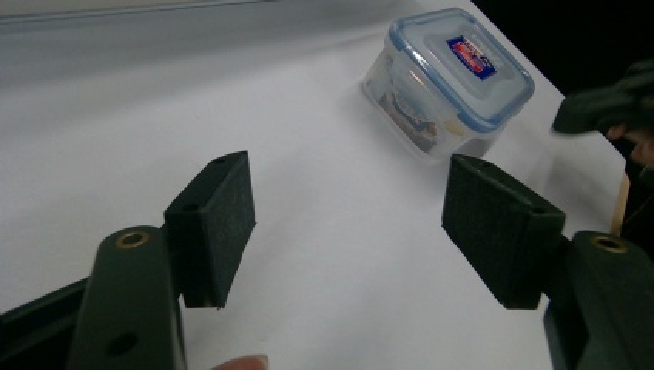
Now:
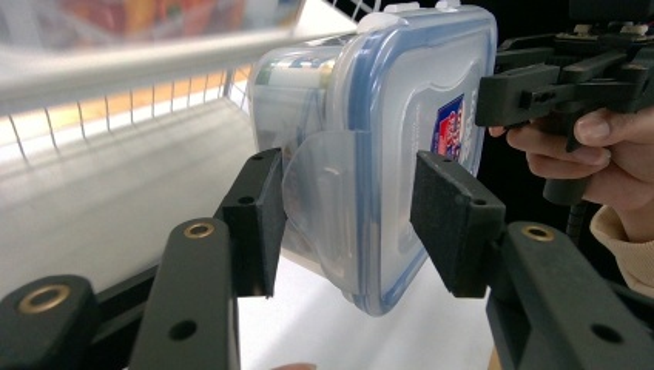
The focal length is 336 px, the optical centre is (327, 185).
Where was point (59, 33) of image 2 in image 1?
out of view
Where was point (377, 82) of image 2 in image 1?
moved
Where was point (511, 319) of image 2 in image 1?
on the gripper
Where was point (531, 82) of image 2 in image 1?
moved
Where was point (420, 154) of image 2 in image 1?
moved
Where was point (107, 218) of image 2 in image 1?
out of view
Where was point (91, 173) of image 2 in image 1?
out of view
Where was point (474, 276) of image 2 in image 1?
on the gripper
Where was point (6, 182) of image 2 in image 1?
out of view
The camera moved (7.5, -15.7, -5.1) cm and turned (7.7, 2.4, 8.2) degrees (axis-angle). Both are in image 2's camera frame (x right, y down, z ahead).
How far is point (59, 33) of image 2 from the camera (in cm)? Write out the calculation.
Match in image 1: out of view, so can't triangulate
Depth by eye ≈ 13.0 cm
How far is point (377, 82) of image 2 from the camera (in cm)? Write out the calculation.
Match in image 1: it moved, so can't triangulate
Depth by eye ≈ 9.7 cm
